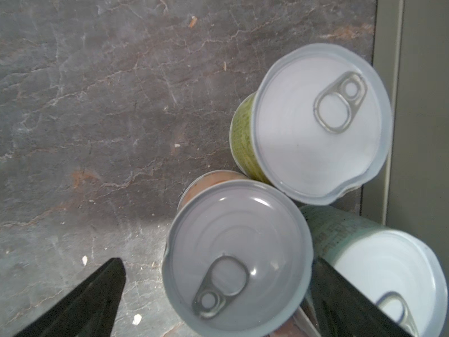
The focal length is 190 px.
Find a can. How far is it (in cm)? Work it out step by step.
Pixel: (311, 128)
Edges: (271, 184), (370, 65)
Apparent size = sqrt((370 - 271)^2 + (184 - 65)^2) = 155 px
Actual size: about 7.7 cm
Depth = focal length * actual size / apparent size = 190 * 7.7 / 155 = 9.4 cm
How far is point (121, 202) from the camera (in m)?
0.144
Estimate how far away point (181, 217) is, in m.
0.090
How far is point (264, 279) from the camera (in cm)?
9.5
